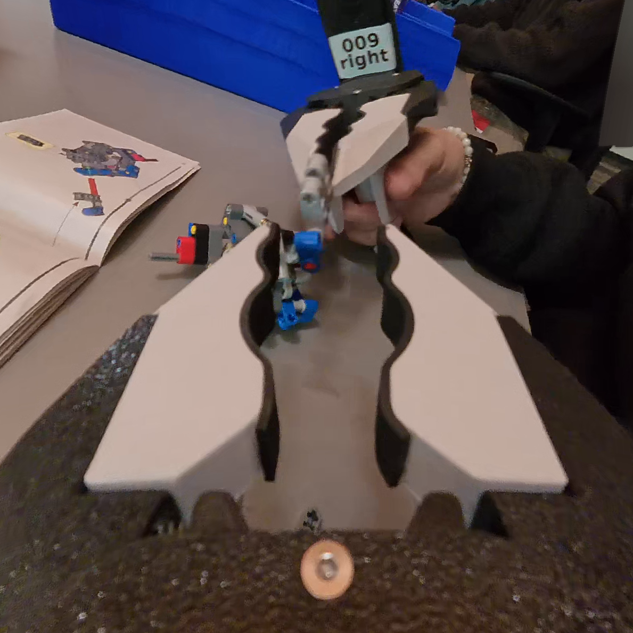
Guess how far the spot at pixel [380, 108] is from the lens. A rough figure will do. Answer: 21 centimetres or so.
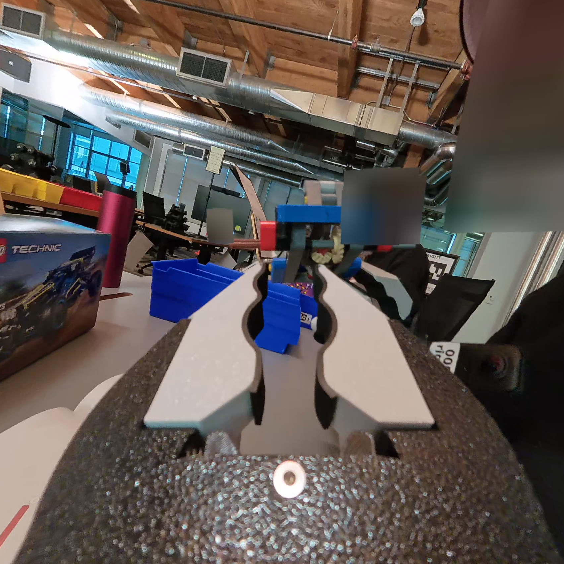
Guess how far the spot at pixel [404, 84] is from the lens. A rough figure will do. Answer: 356 centimetres or so.
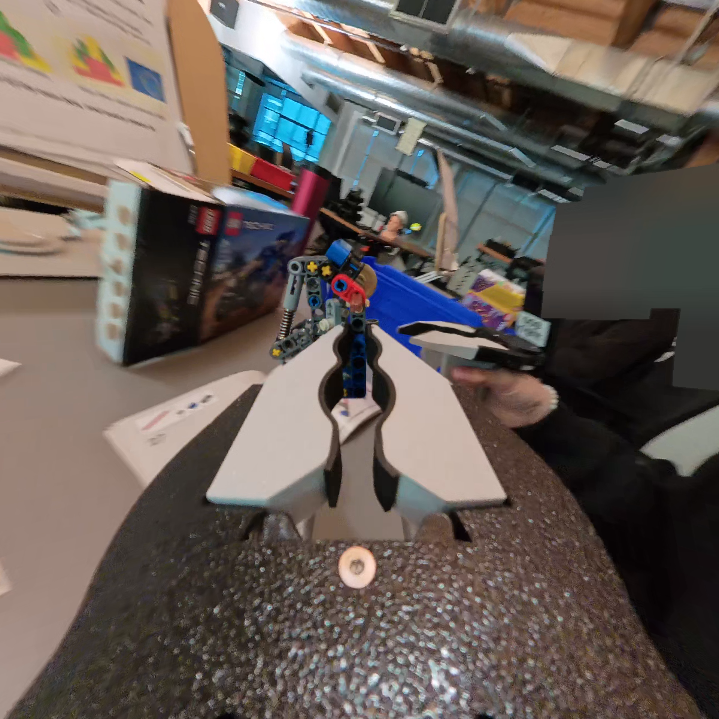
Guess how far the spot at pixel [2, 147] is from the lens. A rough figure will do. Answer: 22 centimetres or so.
